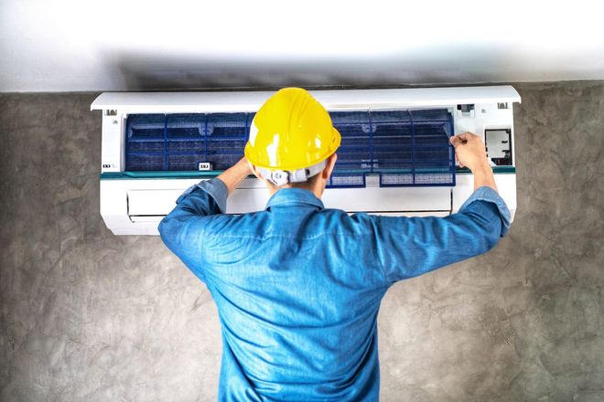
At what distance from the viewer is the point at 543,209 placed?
210cm

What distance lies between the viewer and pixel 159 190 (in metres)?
1.71

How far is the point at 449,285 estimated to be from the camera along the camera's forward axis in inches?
82.3

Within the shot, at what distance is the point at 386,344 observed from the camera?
207 centimetres

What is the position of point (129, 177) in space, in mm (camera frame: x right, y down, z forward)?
(-576, -78, 1701)

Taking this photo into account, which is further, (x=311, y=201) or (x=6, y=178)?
(x=6, y=178)

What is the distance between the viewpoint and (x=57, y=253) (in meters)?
2.16

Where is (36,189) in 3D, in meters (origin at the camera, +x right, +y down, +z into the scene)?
(-1.14, -0.05, 2.18)

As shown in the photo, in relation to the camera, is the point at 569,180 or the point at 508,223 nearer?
the point at 508,223

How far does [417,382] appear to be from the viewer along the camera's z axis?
2061 mm

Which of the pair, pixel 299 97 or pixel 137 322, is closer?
pixel 299 97

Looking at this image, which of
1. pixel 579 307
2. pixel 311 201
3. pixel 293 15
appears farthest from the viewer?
pixel 579 307

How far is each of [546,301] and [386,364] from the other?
2.31ft

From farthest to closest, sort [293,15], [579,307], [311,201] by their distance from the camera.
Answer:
[579,307], [293,15], [311,201]

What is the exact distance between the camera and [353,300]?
3.82 feet

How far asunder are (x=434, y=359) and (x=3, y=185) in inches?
77.1

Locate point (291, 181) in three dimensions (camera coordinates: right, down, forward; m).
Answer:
(-0.03, -0.05, 1.26)

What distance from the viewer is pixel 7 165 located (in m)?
2.19

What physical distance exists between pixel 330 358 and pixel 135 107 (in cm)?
106

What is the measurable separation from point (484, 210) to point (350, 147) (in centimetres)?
58

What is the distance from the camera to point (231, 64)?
1825mm

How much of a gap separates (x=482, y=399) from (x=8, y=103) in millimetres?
2356

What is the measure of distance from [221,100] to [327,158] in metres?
0.58
